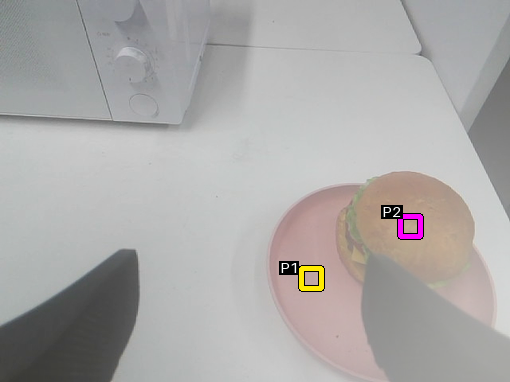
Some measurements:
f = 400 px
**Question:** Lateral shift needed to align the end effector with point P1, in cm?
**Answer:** 6.0 centimetres to the right

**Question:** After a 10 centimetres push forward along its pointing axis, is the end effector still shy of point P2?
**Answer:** yes

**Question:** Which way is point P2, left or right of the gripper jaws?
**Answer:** right

